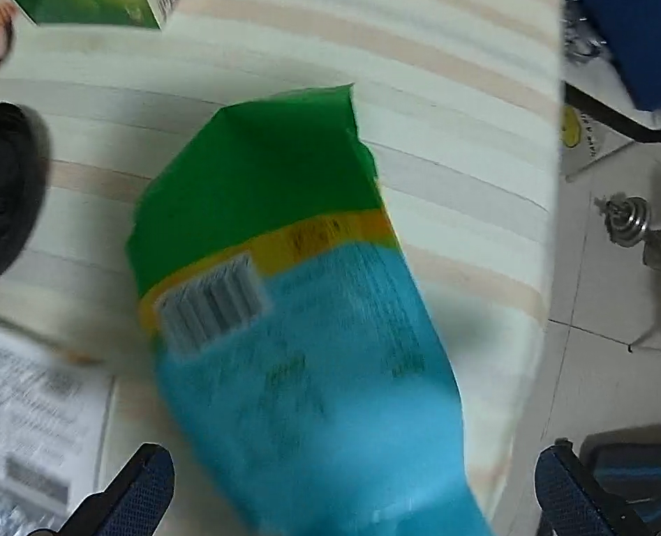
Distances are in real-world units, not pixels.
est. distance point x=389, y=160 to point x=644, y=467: 47.4 inches
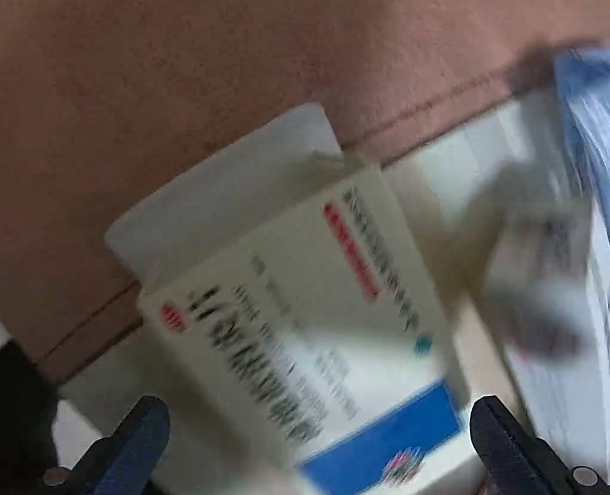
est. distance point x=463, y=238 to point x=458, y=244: 0.1 inches
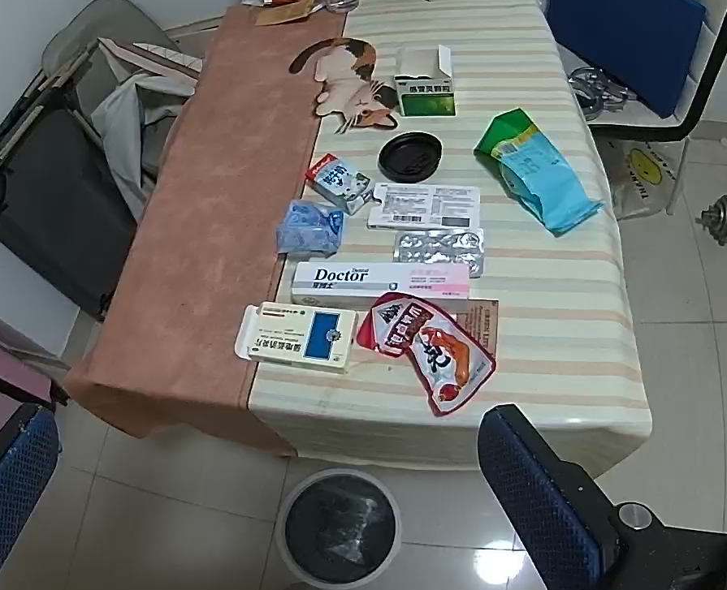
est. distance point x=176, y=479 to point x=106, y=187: 34.5 inches
